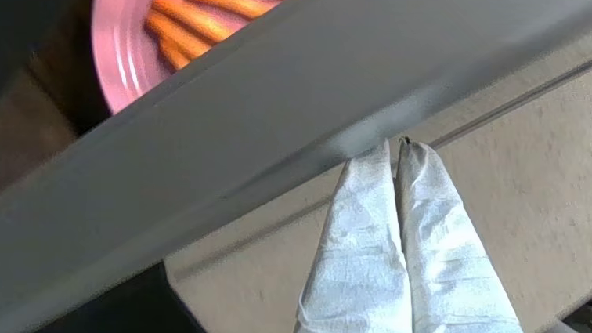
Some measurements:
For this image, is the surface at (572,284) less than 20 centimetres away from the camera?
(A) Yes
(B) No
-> B
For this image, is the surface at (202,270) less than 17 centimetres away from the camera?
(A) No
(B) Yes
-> A
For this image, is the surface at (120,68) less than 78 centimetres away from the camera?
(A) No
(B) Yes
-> B
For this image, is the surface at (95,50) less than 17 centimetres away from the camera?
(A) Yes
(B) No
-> B
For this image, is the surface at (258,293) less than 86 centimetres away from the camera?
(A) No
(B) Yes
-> B
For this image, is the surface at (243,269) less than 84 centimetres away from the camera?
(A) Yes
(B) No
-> A
